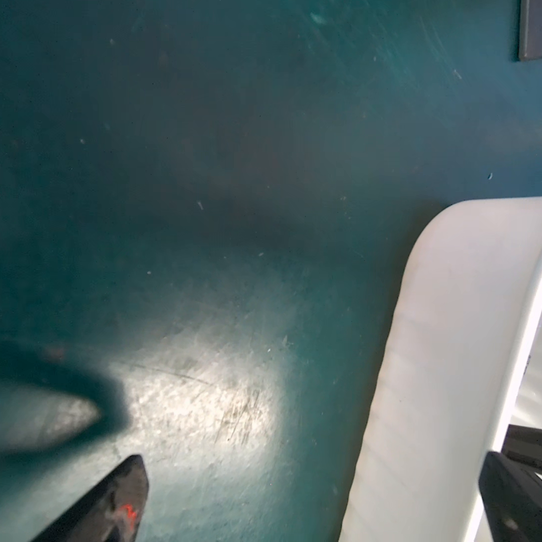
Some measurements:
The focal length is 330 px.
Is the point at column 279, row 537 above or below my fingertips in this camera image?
Below

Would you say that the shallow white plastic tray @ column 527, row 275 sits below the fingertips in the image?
No

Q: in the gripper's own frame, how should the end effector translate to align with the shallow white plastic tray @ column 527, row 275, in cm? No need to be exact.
Right 7 cm / up 4 cm

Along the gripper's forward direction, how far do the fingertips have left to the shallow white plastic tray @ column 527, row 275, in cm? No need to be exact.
3 cm

